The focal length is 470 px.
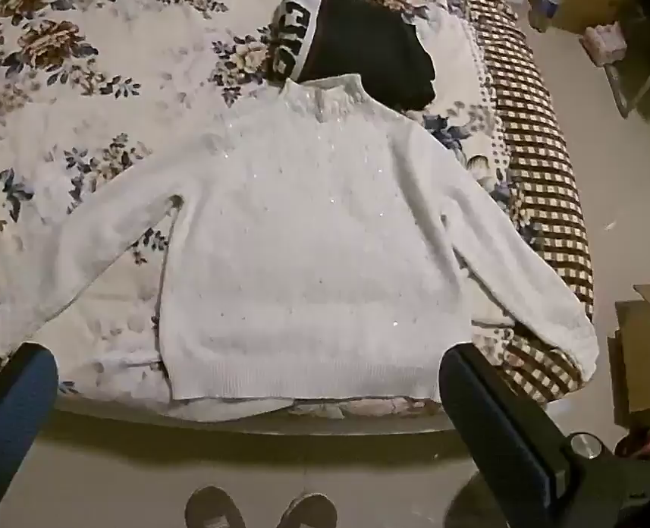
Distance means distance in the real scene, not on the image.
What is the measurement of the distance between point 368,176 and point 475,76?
1.261 ft

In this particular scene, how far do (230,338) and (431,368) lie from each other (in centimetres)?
30.7

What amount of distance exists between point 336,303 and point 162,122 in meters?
0.44

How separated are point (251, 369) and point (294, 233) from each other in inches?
8.73

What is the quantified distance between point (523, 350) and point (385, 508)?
0.55 metres

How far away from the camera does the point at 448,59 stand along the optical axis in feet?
3.01

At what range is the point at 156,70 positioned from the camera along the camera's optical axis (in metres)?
0.81

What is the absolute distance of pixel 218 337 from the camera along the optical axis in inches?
25.92

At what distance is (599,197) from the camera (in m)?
1.51

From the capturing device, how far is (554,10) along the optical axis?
1.70 meters

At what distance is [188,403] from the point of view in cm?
62.4

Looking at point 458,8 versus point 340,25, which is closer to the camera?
point 340,25

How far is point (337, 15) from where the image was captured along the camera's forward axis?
0.82 metres

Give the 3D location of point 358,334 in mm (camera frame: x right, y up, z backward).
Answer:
(51, -106, -689)

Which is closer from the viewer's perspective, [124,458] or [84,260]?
[84,260]

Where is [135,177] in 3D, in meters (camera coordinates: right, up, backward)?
(-0.311, 0.141, -0.712)

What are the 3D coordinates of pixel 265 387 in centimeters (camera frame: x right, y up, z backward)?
(-8.1, -17.7, -64.4)

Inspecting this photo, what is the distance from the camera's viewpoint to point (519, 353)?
0.73 metres

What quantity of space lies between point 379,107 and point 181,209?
39.8 centimetres

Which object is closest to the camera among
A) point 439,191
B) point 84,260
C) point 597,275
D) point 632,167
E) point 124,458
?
point 84,260

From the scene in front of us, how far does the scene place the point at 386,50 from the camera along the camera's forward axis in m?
0.82

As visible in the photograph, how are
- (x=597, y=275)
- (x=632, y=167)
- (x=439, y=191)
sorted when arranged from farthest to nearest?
(x=632, y=167), (x=597, y=275), (x=439, y=191)

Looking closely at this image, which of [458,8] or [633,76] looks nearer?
[458,8]
